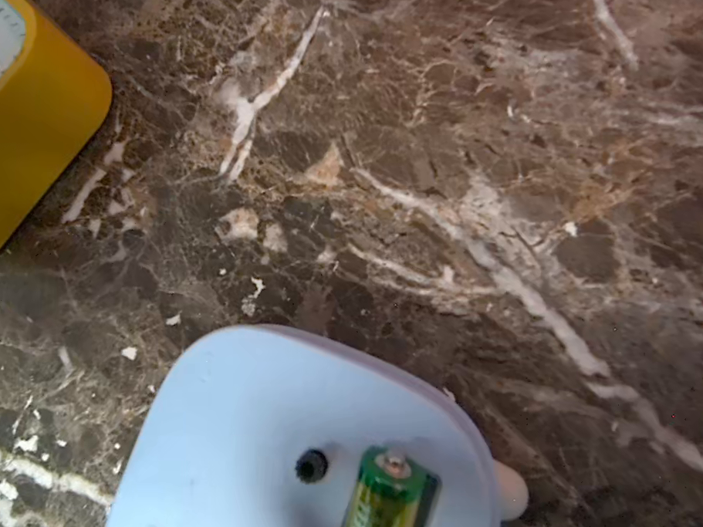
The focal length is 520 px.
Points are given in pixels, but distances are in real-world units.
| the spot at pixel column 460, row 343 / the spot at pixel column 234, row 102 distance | 11.8 centimetres |
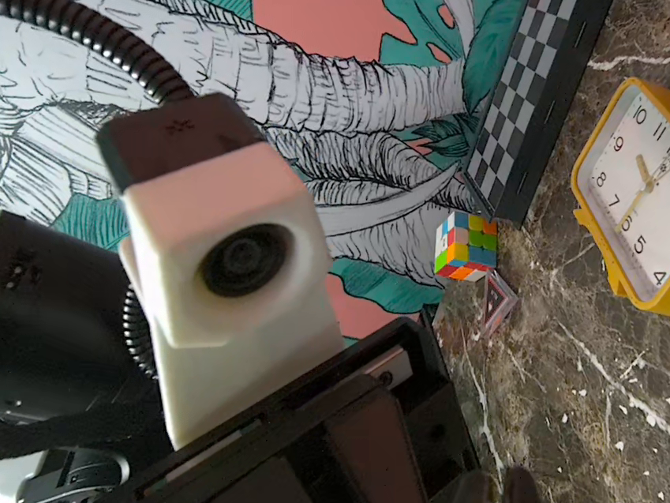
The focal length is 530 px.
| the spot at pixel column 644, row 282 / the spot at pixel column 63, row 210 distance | 62.8 centimetres |
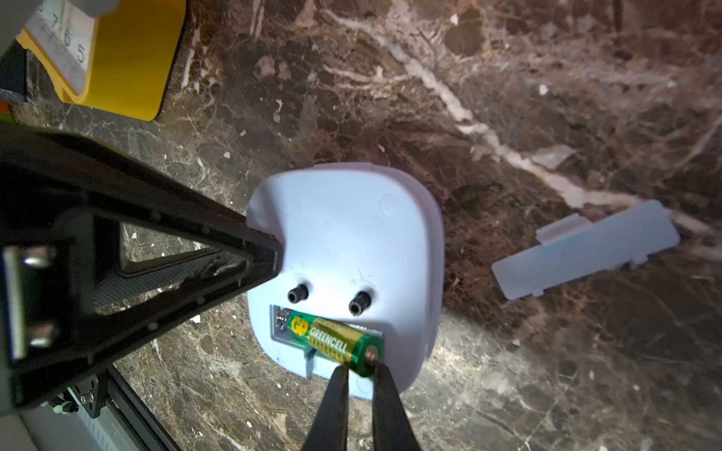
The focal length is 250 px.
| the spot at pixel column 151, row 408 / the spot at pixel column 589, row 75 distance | 41.6 centimetres |
